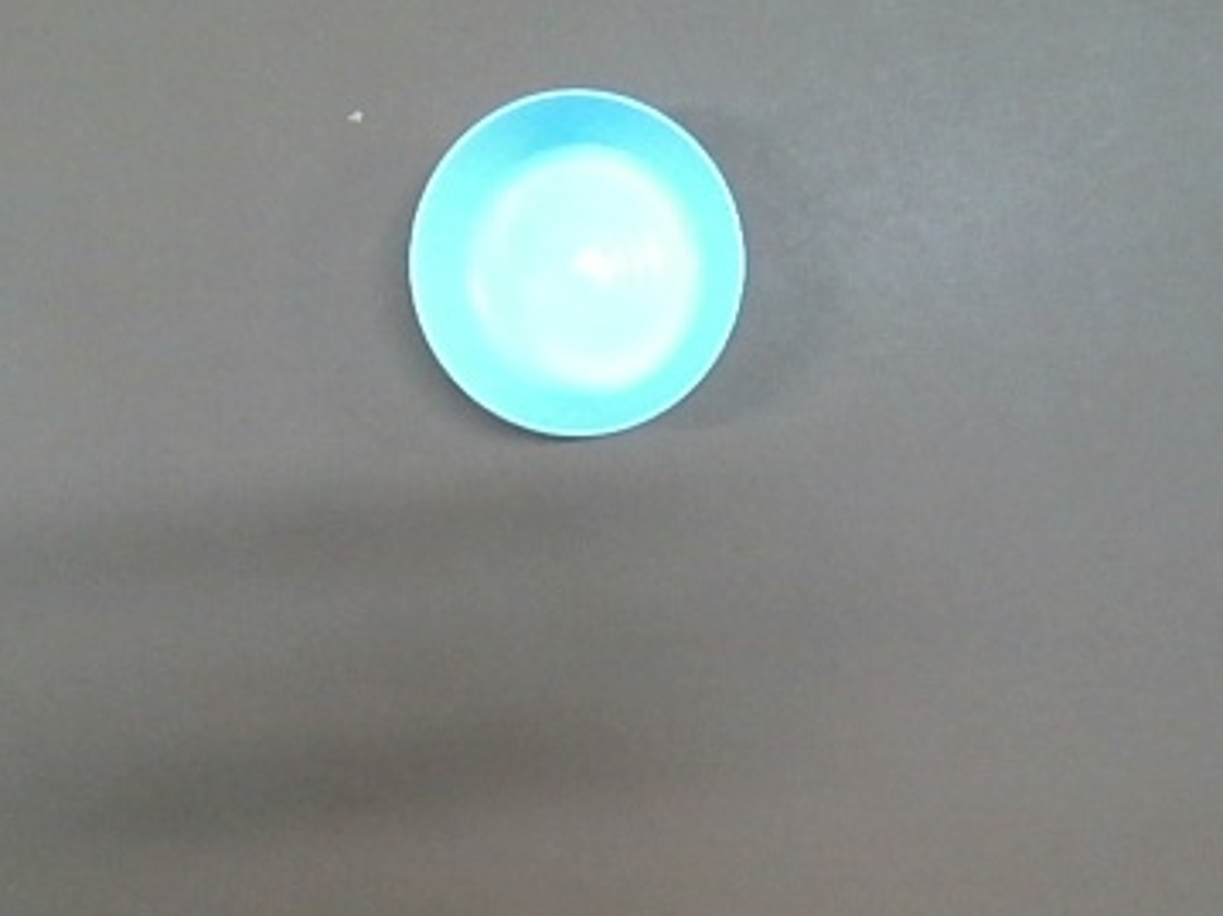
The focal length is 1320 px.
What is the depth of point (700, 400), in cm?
52.0
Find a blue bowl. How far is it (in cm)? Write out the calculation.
Position in the image: (574, 229)
Edge pixels: (456, 143), (697, 383)
Size in the image = sqrt((697 - 456)^2 + (383 - 143)^2) = 340 px
Physical size: about 12.3 cm
Depth = focal length * physical size / size in the image = 1320 * 12.3 / 340 = 47.8 cm
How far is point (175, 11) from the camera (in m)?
0.491
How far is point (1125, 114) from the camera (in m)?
0.489
